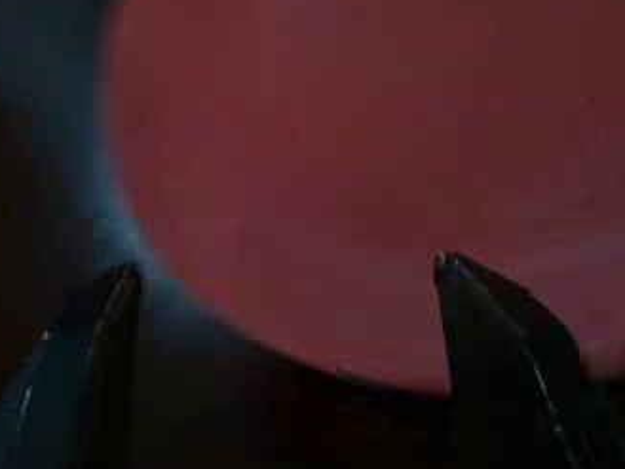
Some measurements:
[request] How much farther than the spot at (606, 414) is the spot at (208, 75) from the camera? Use a full sentence.
[reply] Subtracting the depth of the spot at (606, 414) from that of the spot at (208, 75) gives 0.147 m.
[request] What depth would a depth sensor at the camera report for the spot at (456, 188)? Use a full sentence.
[reply] Judging by eye, the spot at (456, 188) is 0.191 m from the camera.
[request] depth check: the spot at (470, 221) vs the spot at (553, 319), which is farther
Use a full sentence.
[reply] Comparing how far the spot at (470, 221) and the spot at (553, 319) are from the camera, the farther is the spot at (470, 221).
[request] Along the viewing direction, how far away is the spot at (599, 226)? Use a full sentence.
[reply] The camera sees the spot at (599, 226) at a depth of 0.173 m.
[request] Tell me the distance from the viewpoint to the spot at (285, 84). Use a full sentence.
[reply] The camera sees the spot at (285, 84) at a depth of 0.227 m.
[request] How far do you reckon the spot at (208, 75) is from the spot at (606, 414)? Use a full sentence.
[reply] The direct distance between the spot at (208, 75) and the spot at (606, 414) works out to 0.171 m.
